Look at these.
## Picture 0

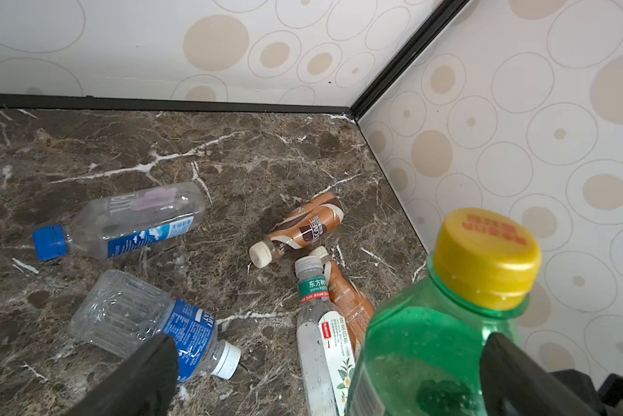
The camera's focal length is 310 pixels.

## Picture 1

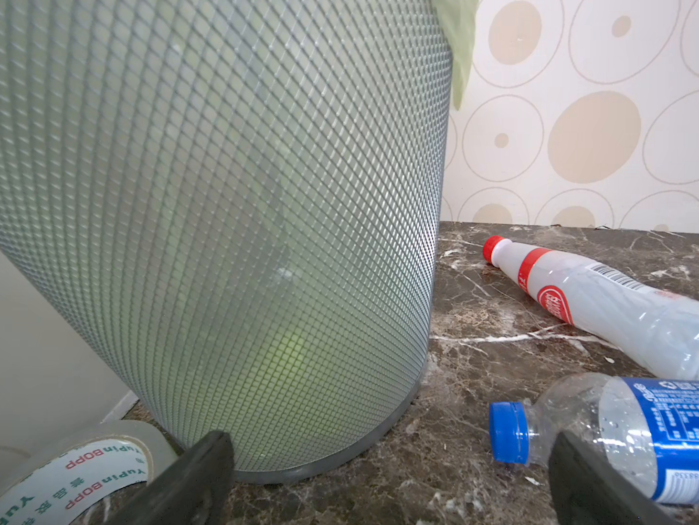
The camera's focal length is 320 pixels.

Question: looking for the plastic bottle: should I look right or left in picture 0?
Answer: left

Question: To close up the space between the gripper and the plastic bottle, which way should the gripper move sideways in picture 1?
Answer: right

